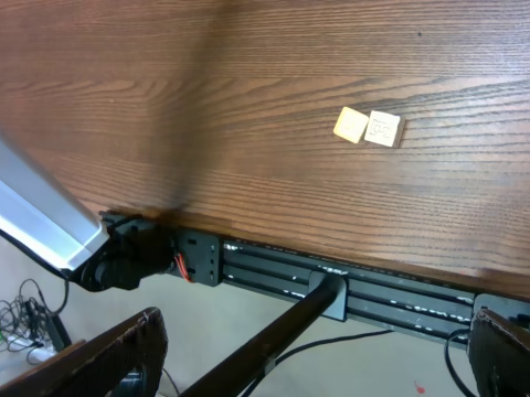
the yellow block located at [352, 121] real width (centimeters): 2.9
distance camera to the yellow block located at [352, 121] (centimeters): 36.7
